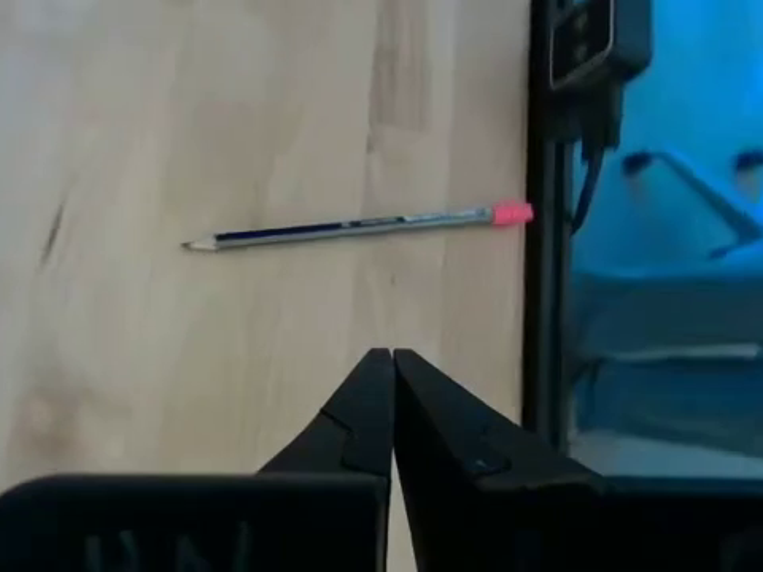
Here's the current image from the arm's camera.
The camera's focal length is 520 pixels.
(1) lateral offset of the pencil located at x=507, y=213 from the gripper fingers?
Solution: Right 7.8 cm
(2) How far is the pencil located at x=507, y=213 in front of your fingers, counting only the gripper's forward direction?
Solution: ~17.6 cm
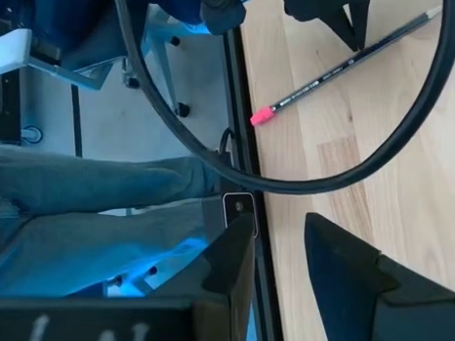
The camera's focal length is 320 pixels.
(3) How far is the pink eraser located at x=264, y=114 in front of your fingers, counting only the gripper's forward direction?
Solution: ~20.8 cm
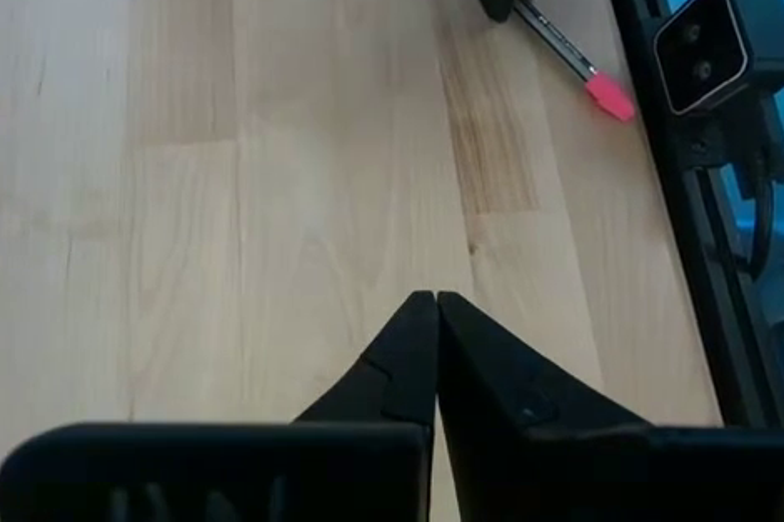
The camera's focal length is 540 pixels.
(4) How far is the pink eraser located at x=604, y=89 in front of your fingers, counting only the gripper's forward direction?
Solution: ~16.6 cm
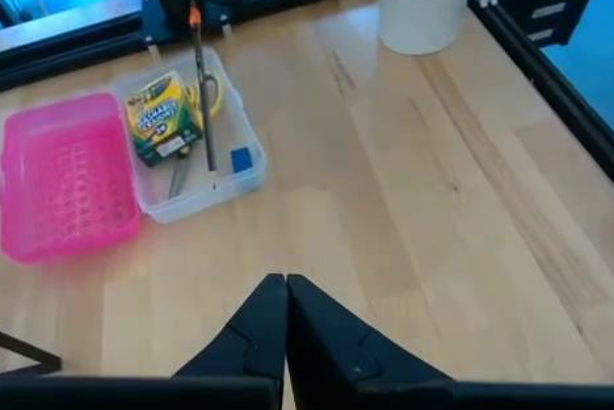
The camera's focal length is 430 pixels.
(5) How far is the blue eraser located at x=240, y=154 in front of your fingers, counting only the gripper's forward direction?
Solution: ~36.1 cm
